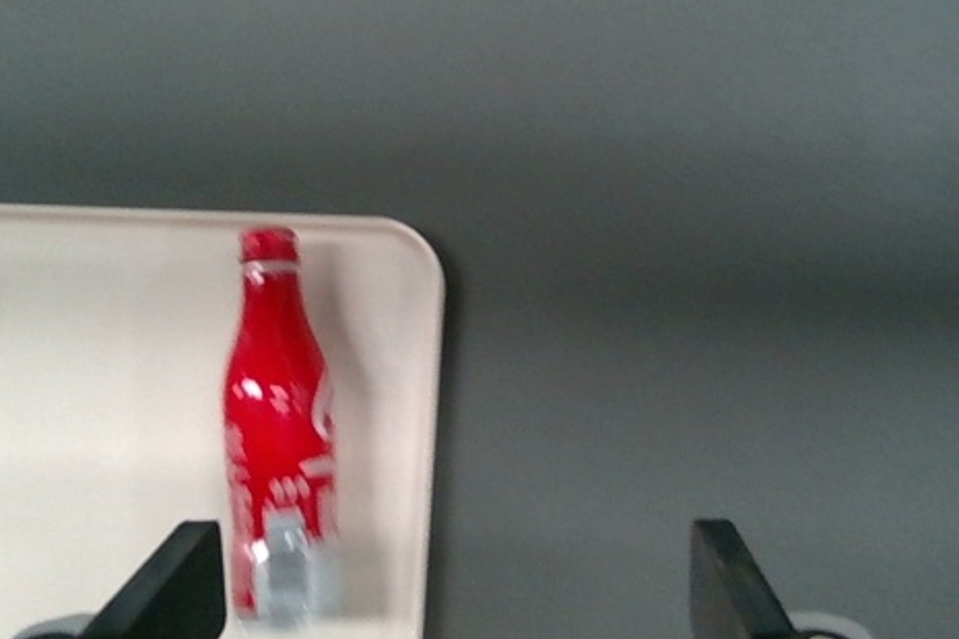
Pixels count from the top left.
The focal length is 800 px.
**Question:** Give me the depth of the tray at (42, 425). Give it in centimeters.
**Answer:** 43.0

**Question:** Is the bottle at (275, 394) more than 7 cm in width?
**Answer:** no

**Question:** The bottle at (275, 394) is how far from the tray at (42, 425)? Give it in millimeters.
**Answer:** 155

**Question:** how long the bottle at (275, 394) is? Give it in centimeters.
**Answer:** 18.8

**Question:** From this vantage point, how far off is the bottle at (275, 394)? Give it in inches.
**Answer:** 14.8

